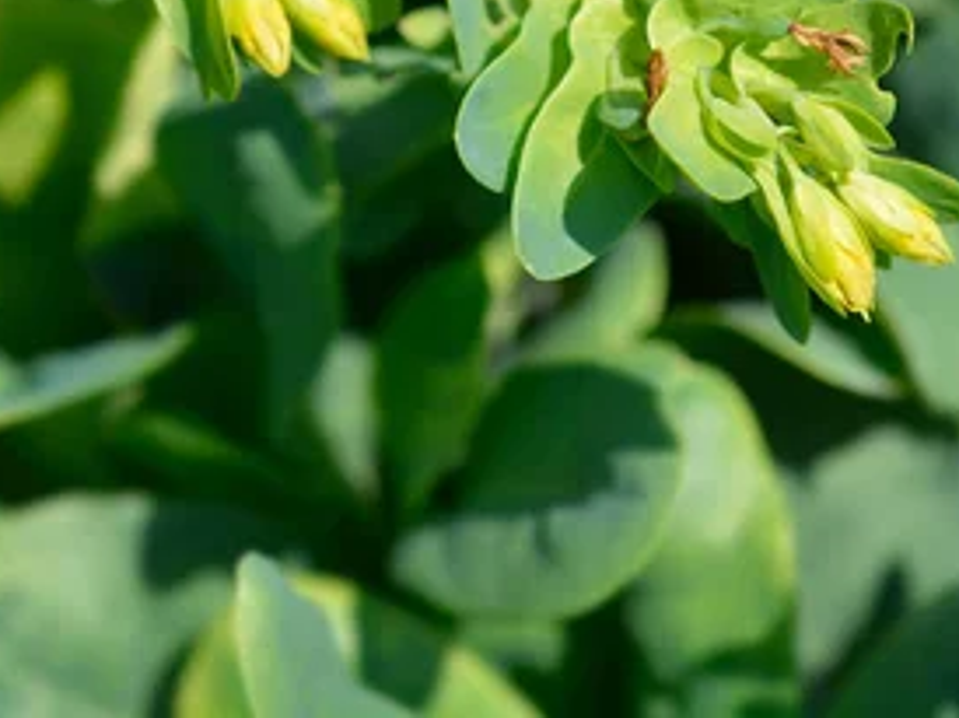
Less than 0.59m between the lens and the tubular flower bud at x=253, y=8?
yes
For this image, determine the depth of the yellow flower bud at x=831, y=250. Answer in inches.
about 15.3in
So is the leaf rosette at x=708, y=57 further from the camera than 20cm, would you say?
yes
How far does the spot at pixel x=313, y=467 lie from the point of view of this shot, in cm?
about 52.5cm
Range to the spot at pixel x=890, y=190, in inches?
about 15.6in
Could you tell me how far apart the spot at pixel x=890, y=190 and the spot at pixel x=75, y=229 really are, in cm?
about 19.1cm
